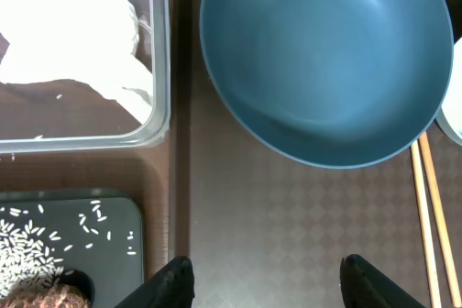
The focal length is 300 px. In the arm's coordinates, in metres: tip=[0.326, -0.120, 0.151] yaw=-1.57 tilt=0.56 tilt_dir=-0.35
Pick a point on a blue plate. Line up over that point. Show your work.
Blue plate: at (330, 68)
Going straight down, the gripper lands at: (227, 217)
Offset right in the image ≈ 0.091 m
Offset up in the image ≈ 0.134 m
Image right, in the arm's axes = (cos(yaw), sin(yaw)) = (cos(-1.57), sin(-1.57)) = (0.001, -1.000)
Image up, in the arm's axes = (-sin(yaw), cos(yaw)) = (1.000, 0.001)
Move = offset right * image right + offset up * image up = 0.091 * (0.001, -1.000) + 0.134 * (1.000, 0.001) = (0.134, -0.091) m
Goal = tip + move = (0.326, -0.120) + (0.134, -0.091) = (0.460, -0.211) m
Distance to move = sqrt(0.134^2 + (-0.091)^2) = 0.162 m
Lined up before moving (within 0.02 m)? 0.162 >= 0.02, so no
